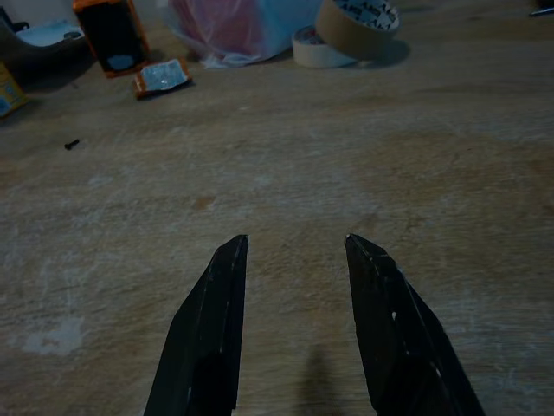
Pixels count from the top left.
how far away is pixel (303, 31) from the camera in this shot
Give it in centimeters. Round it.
40 cm

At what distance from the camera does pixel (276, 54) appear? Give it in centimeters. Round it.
41 cm

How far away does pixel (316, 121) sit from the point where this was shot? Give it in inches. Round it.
12 in

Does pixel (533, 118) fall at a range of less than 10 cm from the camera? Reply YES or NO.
NO

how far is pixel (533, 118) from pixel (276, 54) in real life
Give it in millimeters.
272 mm

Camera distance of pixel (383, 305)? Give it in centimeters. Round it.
8 cm

